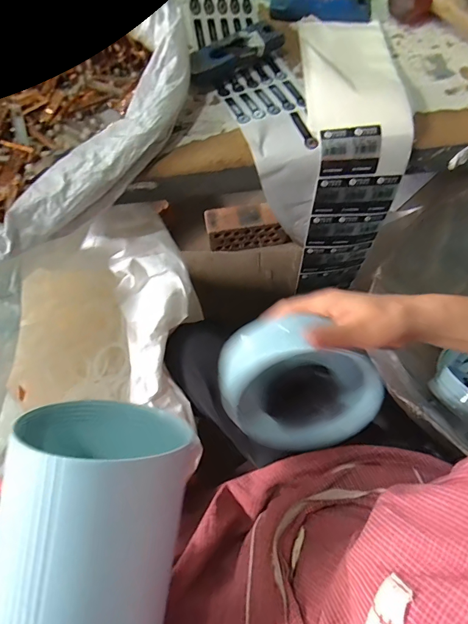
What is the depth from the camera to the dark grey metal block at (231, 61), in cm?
47.0
